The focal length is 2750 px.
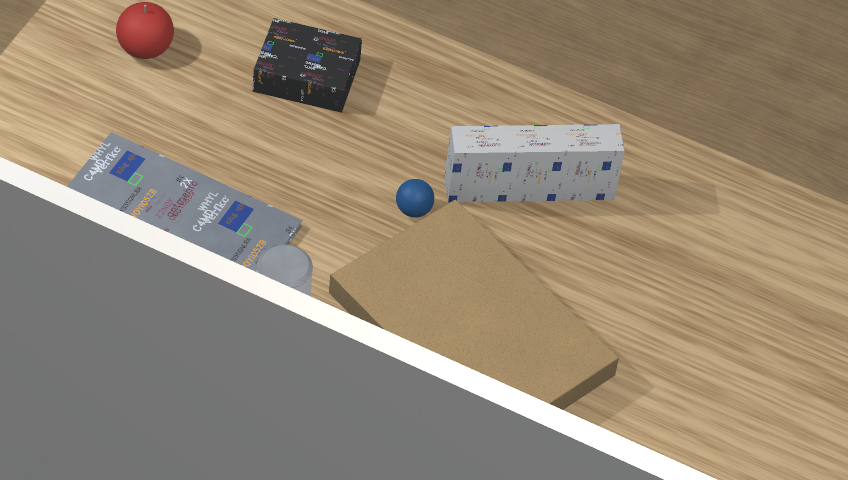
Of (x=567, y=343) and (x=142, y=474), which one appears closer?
(x=142, y=474)

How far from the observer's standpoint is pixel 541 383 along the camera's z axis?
2676 millimetres

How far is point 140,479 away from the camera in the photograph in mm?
2440

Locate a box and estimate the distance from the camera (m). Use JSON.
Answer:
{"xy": [533, 162], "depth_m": 2.809}

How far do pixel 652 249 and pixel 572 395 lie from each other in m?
0.222

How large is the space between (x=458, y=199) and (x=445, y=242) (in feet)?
0.276

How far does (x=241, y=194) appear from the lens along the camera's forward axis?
9.255 ft

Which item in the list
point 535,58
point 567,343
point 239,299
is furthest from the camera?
point 535,58

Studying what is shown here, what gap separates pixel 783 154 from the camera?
3.981 metres

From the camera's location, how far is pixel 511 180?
2.829m

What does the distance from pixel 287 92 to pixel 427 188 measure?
205 mm

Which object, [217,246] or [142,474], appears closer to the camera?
[142,474]

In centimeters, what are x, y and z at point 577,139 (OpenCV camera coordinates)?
(15.7, -10.3, 281.1)

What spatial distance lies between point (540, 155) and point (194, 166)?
1.181ft

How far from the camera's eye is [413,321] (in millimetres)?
2710

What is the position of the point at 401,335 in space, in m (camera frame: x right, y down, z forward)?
(-0.022, 0.094, 2.698)

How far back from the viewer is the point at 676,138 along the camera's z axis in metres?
2.930

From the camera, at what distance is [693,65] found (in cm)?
407.7
